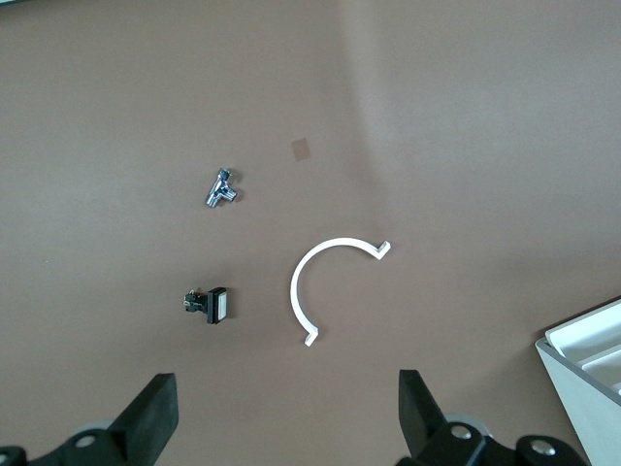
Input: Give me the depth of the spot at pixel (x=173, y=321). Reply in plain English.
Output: The picture puts the spot at pixel (x=173, y=321) at a depth of 59.6 centimetres.
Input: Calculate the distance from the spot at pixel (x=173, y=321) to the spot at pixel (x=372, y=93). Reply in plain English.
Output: The estimated distance from the spot at pixel (x=372, y=93) to the spot at pixel (x=173, y=321) is 46.5 centimetres.
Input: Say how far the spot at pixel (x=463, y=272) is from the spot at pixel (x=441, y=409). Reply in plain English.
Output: The straight-line distance between the spot at pixel (x=463, y=272) and the spot at pixel (x=441, y=409) is 22.4 centimetres.
